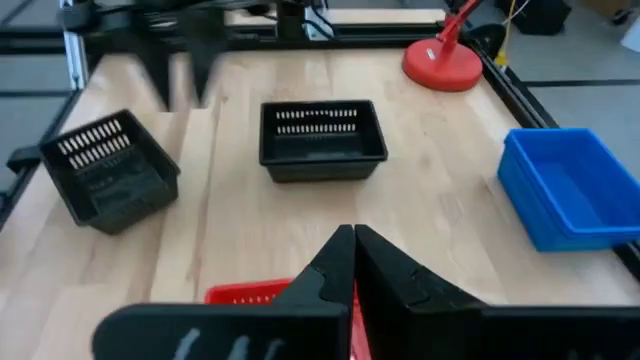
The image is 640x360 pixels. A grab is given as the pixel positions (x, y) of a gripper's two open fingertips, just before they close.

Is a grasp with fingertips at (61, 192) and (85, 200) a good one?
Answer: No

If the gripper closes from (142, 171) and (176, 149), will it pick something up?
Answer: Yes

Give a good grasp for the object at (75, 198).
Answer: [[58, 204], [88, 188]]

